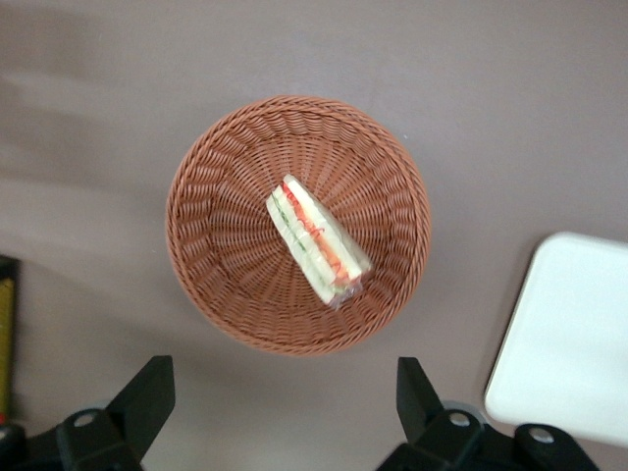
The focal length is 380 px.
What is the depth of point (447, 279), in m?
0.49
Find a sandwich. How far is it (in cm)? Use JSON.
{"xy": [316, 239], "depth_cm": 37.6}
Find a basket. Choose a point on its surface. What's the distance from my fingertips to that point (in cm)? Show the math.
Where the fingertips would meet: pixel (288, 362), depth ≈ 16.3 cm
Basket: pixel (217, 295), depth ≈ 46.1 cm
Ahead = object depth - fingertip depth = 46.1 - 16.3 = 29.8 cm
Right of the fingertips ≈ -10.8 cm
Down from the fingertips ≈ 1.5 cm
Total distance = √(ahead² + right² + down²) = √(29.8² + (-10.8)² + 1.5²) = 31.7 cm
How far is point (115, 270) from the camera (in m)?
0.49
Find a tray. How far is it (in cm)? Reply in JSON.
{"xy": [574, 343], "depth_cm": 49.9}
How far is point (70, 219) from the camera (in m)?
0.48
